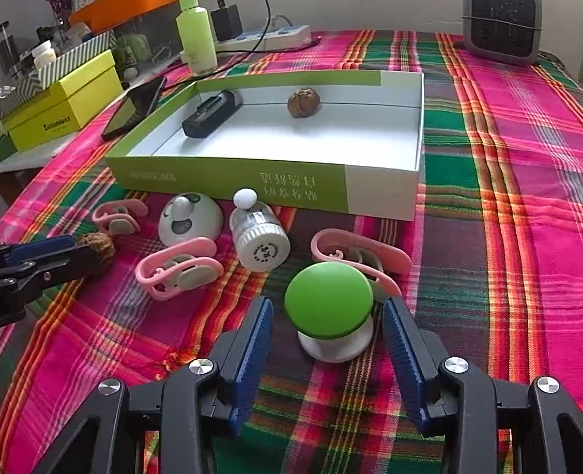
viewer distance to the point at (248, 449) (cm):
10.9
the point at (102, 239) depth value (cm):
18.6
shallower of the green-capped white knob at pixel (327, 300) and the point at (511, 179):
green-capped white knob at pixel (327, 300)
